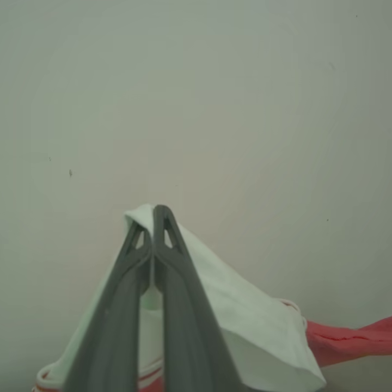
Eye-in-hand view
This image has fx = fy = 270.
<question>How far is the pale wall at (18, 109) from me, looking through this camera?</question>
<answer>0.305 metres</answer>
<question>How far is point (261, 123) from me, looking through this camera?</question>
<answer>0.513 metres</answer>
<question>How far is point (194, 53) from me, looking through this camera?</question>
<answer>0.416 metres</answer>
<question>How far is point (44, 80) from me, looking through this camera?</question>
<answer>0.315 metres</answer>
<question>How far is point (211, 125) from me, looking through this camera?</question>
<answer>0.457 metres</answer>
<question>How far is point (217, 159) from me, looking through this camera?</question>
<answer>0.479 metres</answer>
